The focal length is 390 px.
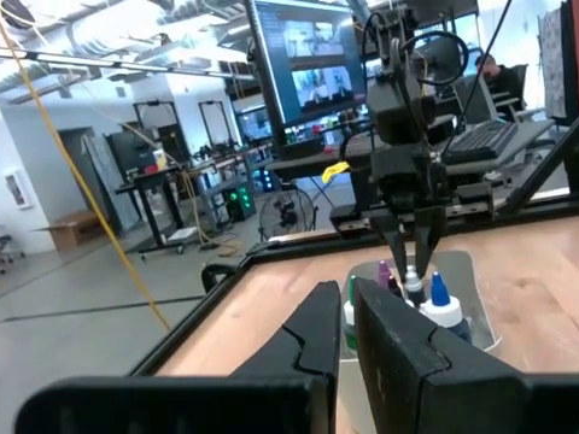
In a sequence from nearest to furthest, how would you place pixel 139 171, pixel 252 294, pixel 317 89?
pixel 252 294
pixel 317 89
pixel 139 171

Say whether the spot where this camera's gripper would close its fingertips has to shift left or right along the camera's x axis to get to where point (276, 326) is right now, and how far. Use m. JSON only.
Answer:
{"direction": "left", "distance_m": 0.032}

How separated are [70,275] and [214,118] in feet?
9.220

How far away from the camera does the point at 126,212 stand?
5.901 metres

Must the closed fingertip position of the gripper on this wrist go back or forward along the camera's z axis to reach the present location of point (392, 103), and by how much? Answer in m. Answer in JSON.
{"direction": "forward", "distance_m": 0.317}

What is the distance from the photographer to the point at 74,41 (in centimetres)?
479.3

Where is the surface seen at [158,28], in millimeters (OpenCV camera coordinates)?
(-1683, -2437, 5116)

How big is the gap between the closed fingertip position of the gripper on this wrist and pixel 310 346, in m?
0.043

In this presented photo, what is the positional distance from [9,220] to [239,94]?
152.72 inches

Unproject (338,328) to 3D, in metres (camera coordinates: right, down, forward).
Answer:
(0.010, 0.023, 0.078)

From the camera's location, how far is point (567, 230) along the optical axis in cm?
59.7

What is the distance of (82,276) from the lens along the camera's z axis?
15.322 feet

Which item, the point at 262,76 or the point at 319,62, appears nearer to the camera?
the point at 262,76

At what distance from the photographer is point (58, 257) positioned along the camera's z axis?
5.814m

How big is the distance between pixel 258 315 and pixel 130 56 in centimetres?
560.7

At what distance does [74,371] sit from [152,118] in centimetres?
377.4

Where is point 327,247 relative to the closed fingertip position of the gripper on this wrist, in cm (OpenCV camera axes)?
(6.4, 4.2, 68.6)

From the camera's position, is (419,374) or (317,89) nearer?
(419,374)

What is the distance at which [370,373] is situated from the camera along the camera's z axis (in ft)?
0.288

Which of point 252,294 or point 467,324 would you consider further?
point 252,294

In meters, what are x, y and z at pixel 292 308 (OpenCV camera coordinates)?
(0.005, 0.140, 0.601)

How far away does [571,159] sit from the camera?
706mm

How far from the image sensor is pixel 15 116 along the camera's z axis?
5709 mm

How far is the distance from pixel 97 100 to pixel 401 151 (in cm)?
604.8

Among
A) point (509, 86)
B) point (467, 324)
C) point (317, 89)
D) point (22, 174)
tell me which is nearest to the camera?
point (467, 324)

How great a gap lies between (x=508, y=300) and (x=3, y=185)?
6.939m

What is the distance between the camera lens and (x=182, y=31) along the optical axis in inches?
207.54
